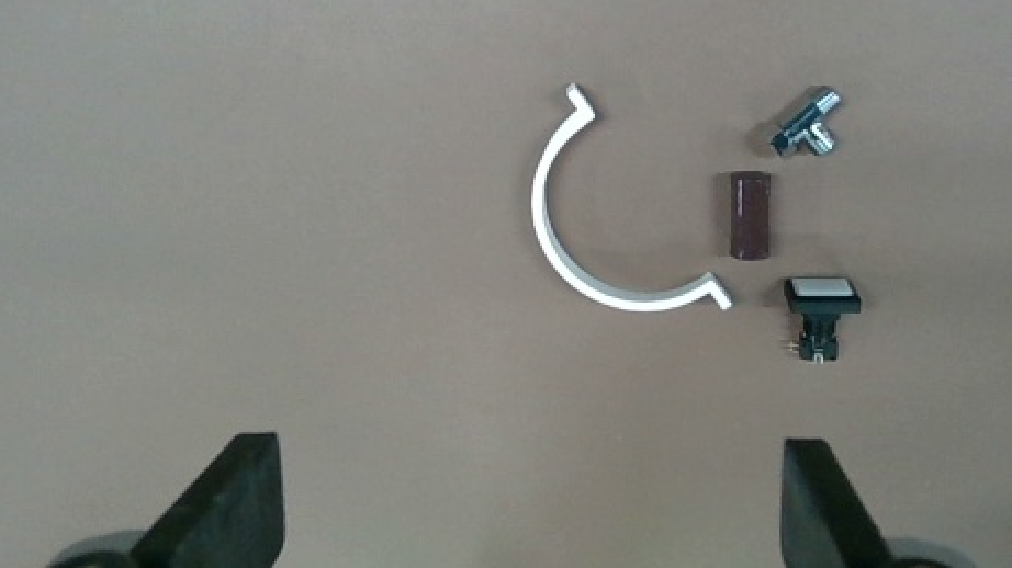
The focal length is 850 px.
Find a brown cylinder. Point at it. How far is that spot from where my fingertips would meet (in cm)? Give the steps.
Where the fingertips would meet: pixel (530, 486), depth ≈ 16.4 cm
Brown cylinder: pixel (749, 187), depth ≈ 60.6 cm
Forward = object depth − fingertip depth = 60.6 − 16.4 = 44.2 cm
Right of the fingertips ≈ 12.8 cm
Down from the fingertips ≈ -4.6 cm
Total distance = √(forward² + right² + down²) = √(44.2² + 12.8² + (-4.6)²) = 46.2 cm
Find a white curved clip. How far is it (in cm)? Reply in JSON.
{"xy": [613, 297], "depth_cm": 63.6}
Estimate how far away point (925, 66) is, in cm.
60.9
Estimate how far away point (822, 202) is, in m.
0.631
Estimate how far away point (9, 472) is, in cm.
71.1
